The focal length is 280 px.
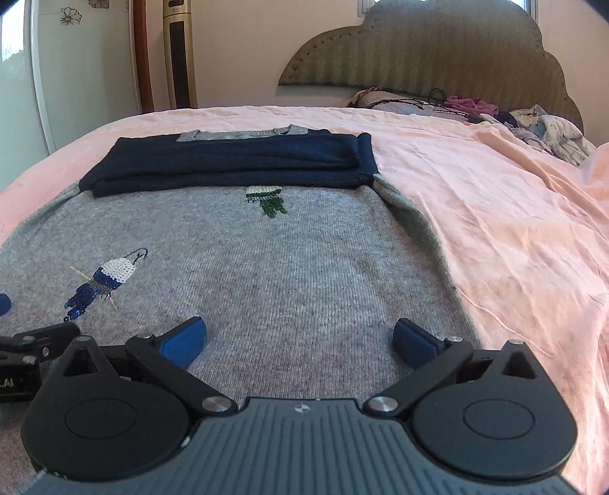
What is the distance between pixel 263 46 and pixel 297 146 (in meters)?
1.16

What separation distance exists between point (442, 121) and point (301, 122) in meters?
0.35

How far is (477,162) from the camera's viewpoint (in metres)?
0.35

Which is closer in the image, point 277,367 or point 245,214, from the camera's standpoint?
point 277,367

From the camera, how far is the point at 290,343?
13.2 centimetres

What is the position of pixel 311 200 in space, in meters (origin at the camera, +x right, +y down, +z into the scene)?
(0.009, -0.047, 0.239)

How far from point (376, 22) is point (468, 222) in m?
1.30

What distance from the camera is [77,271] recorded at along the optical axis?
6.50 inches

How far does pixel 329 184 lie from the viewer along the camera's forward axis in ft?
0.85

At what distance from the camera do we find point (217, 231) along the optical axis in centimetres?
20.3

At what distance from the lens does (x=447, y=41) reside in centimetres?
95.1

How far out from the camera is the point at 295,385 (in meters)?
0.12

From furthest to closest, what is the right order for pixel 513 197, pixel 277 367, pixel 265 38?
pixel 265 38 > pixel 513 197 > pixel 277 367

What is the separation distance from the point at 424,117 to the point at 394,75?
29.76 inches

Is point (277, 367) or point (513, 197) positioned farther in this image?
point (513, 197)

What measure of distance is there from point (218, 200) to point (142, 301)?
0.12m

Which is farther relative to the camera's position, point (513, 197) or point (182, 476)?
point (513, 197)

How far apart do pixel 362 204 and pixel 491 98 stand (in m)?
1.53

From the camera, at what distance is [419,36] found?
0.96 meters

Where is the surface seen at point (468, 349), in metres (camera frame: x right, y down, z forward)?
(0.054, 0.030, 0.076)

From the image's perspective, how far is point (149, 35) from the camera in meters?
0.98

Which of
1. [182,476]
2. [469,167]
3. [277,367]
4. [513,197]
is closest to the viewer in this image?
[182,476]

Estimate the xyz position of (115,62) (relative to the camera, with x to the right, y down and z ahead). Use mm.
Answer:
(-884, -921, 900)
